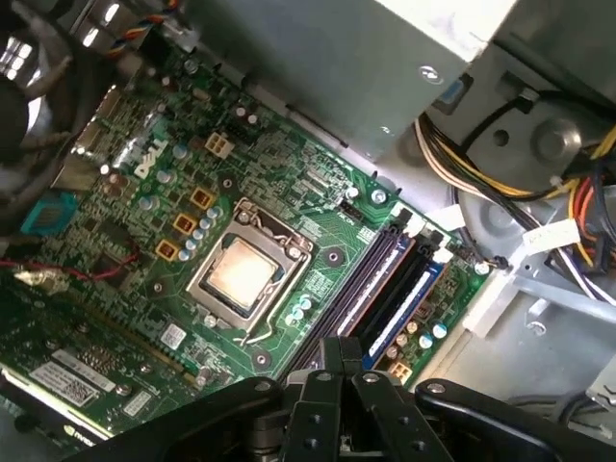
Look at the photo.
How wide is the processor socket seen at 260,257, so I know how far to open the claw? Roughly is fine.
~2 inches
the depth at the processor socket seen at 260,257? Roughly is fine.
~9 inches
